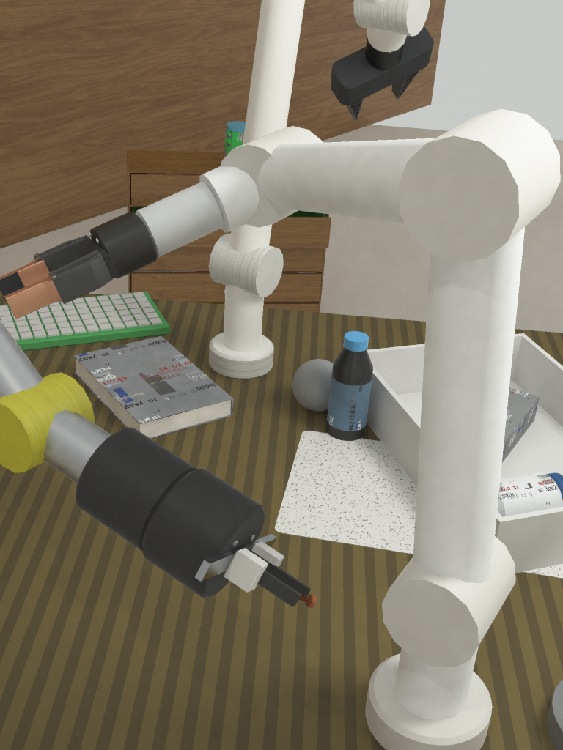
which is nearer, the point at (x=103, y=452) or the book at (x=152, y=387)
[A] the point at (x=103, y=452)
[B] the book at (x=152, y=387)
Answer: [A] the point at (x=103, y=452)
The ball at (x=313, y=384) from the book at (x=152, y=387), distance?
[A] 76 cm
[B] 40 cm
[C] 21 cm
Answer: [C] 21 cm
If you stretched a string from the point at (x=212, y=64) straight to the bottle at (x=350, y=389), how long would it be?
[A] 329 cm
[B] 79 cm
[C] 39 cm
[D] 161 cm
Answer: [A] 329 cm
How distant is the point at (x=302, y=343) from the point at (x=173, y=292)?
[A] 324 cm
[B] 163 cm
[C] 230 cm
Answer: [B] 163 cm
